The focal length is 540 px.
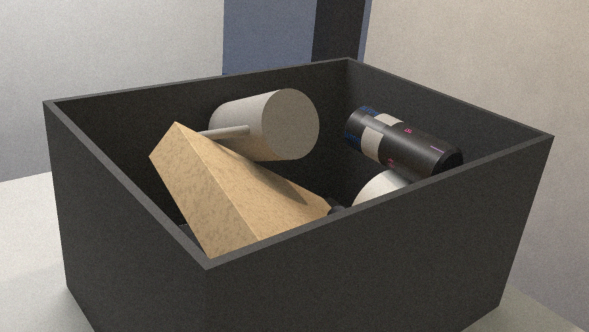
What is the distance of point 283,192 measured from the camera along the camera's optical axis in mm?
562

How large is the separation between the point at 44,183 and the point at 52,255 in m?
0.187

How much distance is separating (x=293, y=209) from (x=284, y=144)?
0.064 m

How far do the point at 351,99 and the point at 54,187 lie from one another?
395 mm

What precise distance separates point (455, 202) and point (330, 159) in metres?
0.345

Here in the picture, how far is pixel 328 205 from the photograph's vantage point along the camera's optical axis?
661 millimetres

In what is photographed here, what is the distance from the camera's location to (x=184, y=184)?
0.463m

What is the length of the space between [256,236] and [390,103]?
0.360m

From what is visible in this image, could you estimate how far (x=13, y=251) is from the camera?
65.0cm

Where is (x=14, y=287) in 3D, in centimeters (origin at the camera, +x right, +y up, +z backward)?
(-30.9, -13.4, -59.5)

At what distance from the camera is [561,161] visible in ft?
2.903

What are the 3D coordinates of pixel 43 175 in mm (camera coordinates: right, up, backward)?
(-383, -14, -818)

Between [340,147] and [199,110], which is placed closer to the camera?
[199,110]

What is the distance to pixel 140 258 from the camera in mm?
386

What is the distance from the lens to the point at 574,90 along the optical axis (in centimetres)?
84.3

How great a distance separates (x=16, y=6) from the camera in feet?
2.775

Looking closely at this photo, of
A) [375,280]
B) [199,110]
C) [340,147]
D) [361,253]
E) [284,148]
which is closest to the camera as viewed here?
[361,253]

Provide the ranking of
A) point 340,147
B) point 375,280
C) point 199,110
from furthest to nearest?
point 340,147
point 199,110
point 375,280

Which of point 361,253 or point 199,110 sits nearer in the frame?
point 361,253

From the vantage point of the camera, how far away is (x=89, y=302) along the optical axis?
53.5 centimetres

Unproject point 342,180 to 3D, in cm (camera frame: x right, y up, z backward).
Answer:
(7.1, -2.1, -79.7)

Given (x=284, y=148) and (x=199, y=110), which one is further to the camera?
(x=199, y=110)

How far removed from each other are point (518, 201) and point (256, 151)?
273mm
